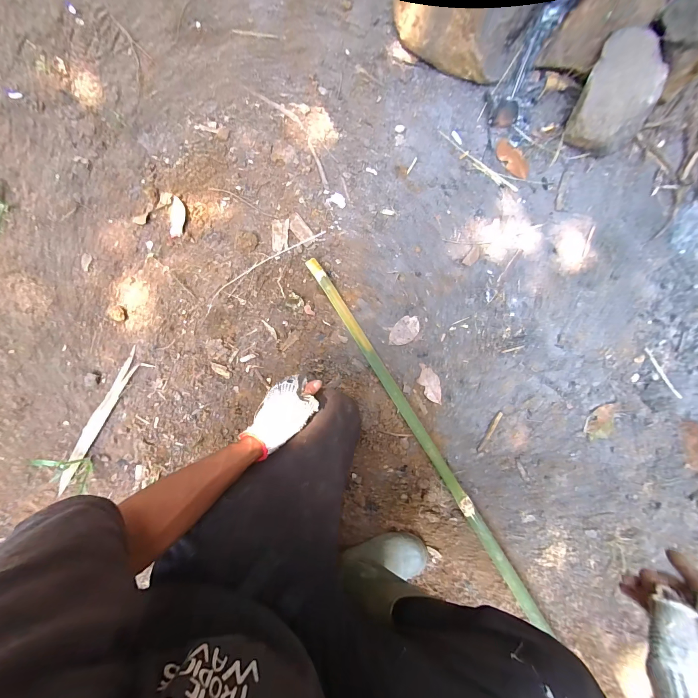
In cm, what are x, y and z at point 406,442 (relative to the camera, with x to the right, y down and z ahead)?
(12.4, 20.2, 66.8)

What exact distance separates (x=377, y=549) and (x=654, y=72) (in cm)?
112.6

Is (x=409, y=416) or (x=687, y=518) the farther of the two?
(x=687, y=518)

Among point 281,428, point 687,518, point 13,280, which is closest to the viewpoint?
point 281,428

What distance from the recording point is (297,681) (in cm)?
24.7

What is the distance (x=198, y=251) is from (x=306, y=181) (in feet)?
0.916

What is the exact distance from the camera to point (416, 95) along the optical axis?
0.730 metres

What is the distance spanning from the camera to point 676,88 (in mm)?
729

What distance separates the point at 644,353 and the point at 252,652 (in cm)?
97.4

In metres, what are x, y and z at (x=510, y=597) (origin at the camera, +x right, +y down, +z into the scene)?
(0.340, 0.525, 0.654)

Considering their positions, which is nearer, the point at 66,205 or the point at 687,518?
the point at 66,205

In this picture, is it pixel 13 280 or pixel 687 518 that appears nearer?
pixel 13 280

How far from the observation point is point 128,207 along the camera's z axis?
0.669m

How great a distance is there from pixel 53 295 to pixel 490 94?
1.056 m

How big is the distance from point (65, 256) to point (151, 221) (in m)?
0.186

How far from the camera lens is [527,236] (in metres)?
0.724

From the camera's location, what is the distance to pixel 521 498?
67.5cm

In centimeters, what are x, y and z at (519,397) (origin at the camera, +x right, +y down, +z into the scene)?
(38.1, 10.8, 69.2)

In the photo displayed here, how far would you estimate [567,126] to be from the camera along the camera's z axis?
71.6cm

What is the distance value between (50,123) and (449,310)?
0.947 meters

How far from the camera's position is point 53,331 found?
633 millimetres

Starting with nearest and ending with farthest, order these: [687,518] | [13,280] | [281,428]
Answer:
[281,428]
[13,280]
[687,518]

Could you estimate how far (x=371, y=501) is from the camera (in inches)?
27.28
